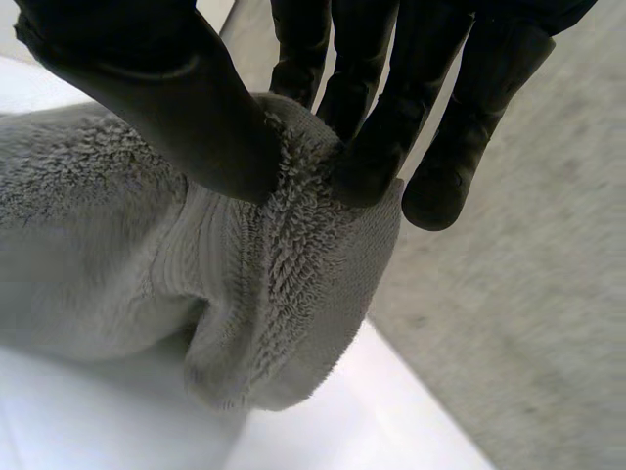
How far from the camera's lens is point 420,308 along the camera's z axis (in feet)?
2.170

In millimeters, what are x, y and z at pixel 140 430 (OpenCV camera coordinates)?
(-148, 174, 335)

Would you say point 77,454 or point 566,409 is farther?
point 566,409

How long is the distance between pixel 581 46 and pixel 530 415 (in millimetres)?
529

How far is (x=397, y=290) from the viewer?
0.685m

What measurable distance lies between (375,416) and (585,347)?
1.001ft

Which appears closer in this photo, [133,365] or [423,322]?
[133,365]

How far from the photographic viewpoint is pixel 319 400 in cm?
48.4

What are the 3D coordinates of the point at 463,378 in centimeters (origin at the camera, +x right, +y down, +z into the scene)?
(24.9, 23.8, 62.1)

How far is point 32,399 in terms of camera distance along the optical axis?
1.000ft

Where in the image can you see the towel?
(118, 225)

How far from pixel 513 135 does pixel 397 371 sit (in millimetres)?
414

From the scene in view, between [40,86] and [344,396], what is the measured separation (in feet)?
2.368

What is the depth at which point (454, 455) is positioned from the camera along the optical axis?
1.830ft

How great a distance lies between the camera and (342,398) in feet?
1.683

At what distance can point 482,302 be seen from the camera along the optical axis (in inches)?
23.72

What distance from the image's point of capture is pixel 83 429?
309 mm

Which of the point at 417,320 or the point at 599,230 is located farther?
the point at 417,320
